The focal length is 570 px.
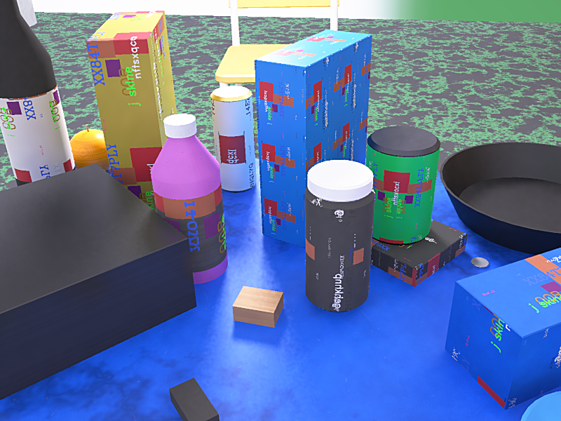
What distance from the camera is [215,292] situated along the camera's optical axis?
1.914ft

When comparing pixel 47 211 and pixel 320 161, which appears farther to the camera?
pixel 320 161

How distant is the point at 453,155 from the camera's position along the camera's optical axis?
752mm

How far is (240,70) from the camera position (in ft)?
6.324

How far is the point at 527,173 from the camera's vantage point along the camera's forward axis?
78.0 centimetres

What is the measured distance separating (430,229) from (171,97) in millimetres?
371

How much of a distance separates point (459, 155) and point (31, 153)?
1.805 ft

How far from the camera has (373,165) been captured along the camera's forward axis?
57.8 centimetres

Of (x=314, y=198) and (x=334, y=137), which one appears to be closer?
(x=314, y=198)

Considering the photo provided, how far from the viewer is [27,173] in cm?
71.8

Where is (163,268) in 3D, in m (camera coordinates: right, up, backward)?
(-0.107, -0.053, -0.518)

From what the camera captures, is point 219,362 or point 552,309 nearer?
point 552,309

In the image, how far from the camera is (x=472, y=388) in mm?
465

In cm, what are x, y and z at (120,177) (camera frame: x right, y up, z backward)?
(-18.7, 3.8, -66.5)

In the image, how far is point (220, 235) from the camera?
0.589 m

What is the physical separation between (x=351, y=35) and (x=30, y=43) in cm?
37.3

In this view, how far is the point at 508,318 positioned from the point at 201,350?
259mm
